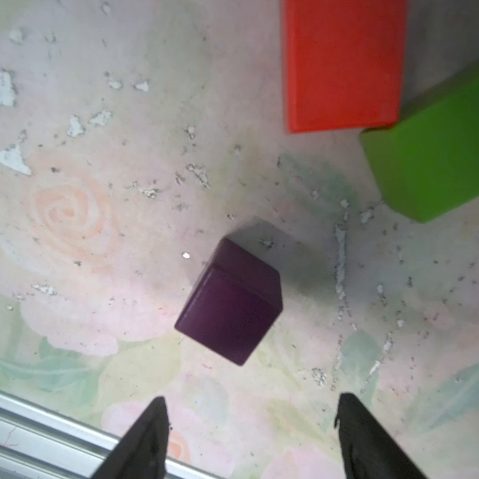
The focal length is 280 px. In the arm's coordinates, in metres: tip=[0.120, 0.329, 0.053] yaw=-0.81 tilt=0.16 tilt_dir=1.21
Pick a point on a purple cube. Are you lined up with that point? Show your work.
Purple cube: pixel (233, 307)
Going straight down, the gripper lands at: (252, 328)
Gap right in the image ≈ -0.005 m
Gap up in the image ≈ 0.028 m
Image right, in the arm's axes = (cos(yaw), sin(yaw)) = (cos(-0.81), sin(-0.81)) = (0.689, -0.724)
Image up, in the arm's axes = (-sin(yaw), cos(yaw)) = (0.724, 0.689)
Move = gap right × image right + gap up × image up = -0.005 × (0.689, -0.724) + 0.028 × (0.724, 0.689) = (0.017, 0.023) m
Target = tip + move = (0.120, 0.329) + (0.017, 0.023) = (0.137, 0.352) m
Distance to move = √(0.017² + 0.023²) = 0.029 m
Lined up (within 0.02 m)? 0.029 ≥ 0.02, so no
